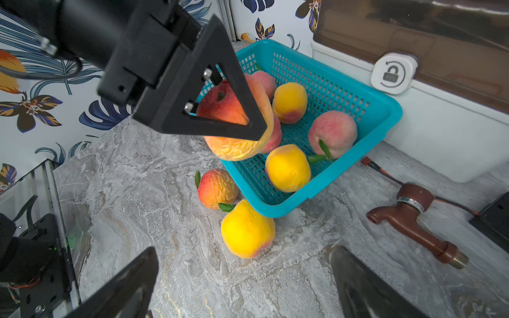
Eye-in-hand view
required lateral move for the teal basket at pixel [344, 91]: right
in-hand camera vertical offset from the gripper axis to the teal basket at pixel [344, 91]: up 42 millimeters
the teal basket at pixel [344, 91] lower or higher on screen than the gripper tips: higher
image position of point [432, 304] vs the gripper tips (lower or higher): lower
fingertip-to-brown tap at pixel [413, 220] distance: 286 millimeters
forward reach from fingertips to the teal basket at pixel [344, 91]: 272 millimeters
